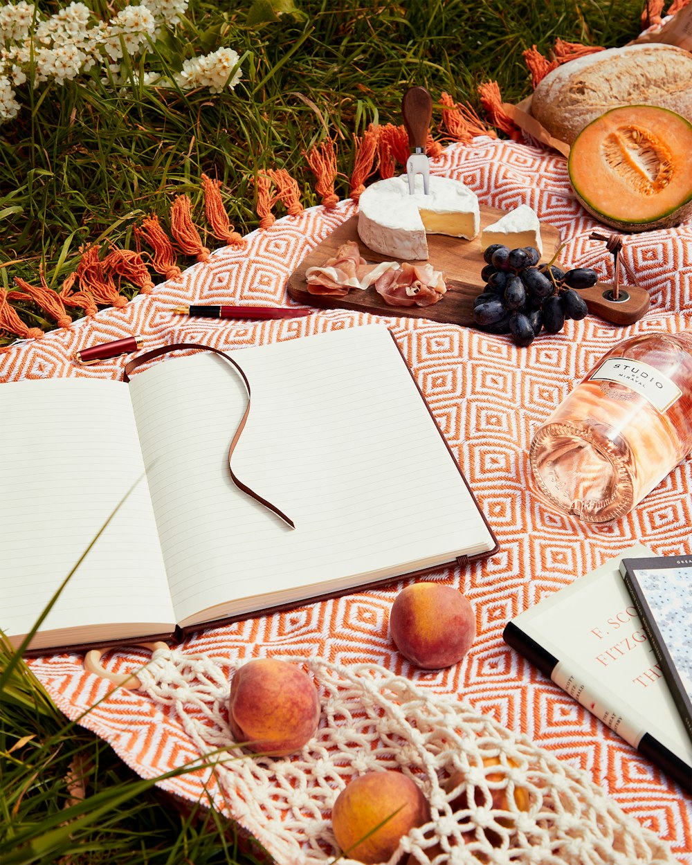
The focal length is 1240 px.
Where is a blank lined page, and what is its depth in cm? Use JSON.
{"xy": [301, 466], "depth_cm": 93.7}
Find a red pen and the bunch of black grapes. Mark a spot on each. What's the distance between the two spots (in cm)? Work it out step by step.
Red pen: pixel (244, 311), depth ≈ 110.9 cm
Bunch of black grapes: pixel (528, 294), depth ≈ 106.9 cm
Offset in the image plane ≈ 24.8 cm
Depth offset = 110.9 - 106.9 = 4.0 cm
Total distance = sqrt(offset in the image plane^2 + depth offset^2) = sqrt(24.8^2 + 4.0^2) = 25.1 cm
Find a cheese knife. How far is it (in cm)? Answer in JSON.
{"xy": [417, 134], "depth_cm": 118.1}
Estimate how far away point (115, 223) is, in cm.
119.4
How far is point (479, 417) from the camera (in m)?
1.00
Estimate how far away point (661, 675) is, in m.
0.82
